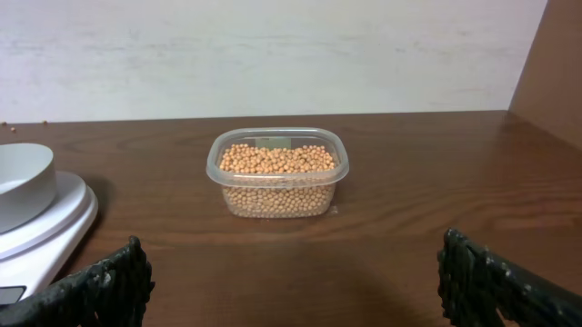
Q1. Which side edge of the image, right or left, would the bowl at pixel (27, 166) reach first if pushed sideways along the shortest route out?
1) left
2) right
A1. 1) left

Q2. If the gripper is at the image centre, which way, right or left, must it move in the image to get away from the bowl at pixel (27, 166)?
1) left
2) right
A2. 2) right

